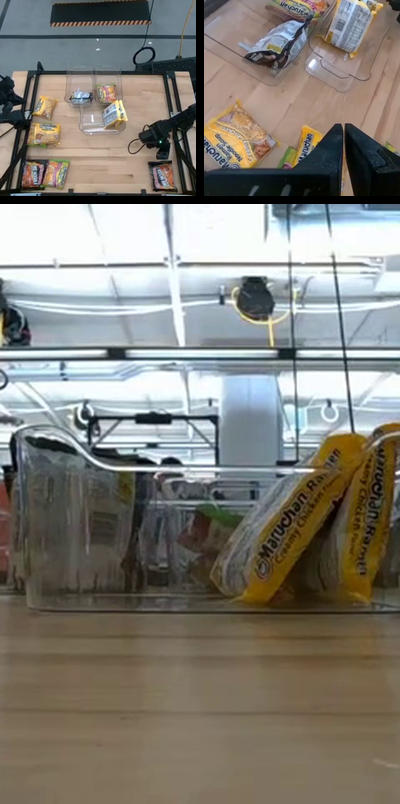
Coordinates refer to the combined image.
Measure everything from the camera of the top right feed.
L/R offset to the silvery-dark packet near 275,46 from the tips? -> 12.2 cm to the left.
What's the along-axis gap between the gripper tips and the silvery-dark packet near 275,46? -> Roughly 28.6 cm.
